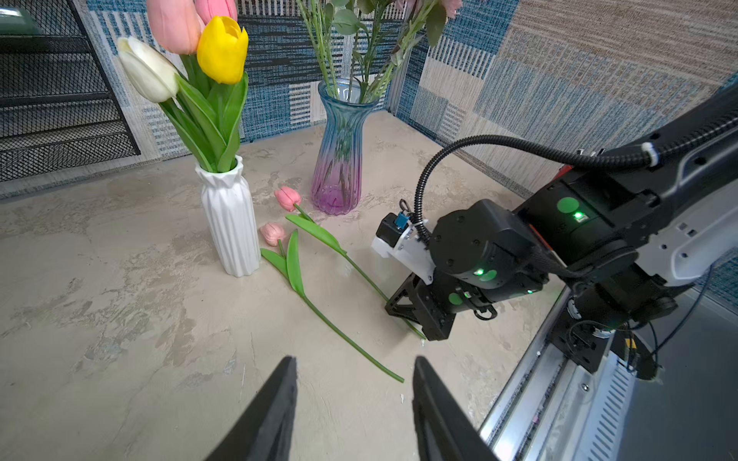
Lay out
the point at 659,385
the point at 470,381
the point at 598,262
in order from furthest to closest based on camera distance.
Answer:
1. the point at 659,385
2. the point at 470,381
3. the point at 598,262

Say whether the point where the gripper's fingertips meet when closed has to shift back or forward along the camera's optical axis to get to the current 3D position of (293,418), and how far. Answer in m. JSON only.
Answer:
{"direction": "back", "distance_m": 0.020}

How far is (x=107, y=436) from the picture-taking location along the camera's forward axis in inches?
10.51

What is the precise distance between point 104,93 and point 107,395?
1.505 ft

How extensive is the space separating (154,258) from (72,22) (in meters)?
0.357

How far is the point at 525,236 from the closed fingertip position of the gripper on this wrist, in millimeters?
180

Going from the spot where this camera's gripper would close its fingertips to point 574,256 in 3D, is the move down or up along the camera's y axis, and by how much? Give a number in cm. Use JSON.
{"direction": "up", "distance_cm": 2.6}

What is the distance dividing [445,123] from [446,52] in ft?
0.641

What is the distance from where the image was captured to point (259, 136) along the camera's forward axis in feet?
2.370

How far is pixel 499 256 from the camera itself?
211 millimetres

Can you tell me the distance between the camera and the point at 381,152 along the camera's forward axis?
744mm

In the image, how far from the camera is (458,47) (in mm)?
760

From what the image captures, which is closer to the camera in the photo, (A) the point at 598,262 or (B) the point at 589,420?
(A) the point at 598,262

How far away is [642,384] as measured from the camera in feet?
1.288

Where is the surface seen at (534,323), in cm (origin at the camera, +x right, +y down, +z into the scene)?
(30.2, 15.9, 43.7)

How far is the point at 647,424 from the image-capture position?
0.355m

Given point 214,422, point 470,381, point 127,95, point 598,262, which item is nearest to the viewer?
point 598,262

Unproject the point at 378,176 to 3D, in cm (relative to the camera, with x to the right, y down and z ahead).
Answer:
(5.4, -11.3, 66.2)

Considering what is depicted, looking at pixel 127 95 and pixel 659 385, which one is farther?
pixel 127 95

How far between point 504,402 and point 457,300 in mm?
179

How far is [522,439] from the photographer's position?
32.3cm

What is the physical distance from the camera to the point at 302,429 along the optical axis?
294mm

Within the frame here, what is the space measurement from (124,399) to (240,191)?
9.96 inches

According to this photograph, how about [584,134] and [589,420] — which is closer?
[589,420]

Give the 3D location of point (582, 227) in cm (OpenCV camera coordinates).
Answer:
(17.6, 0.3, 20.1)

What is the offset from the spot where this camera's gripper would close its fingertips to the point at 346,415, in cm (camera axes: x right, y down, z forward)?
(-1.3, 16.6, 21.5)

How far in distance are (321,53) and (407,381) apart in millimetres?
459
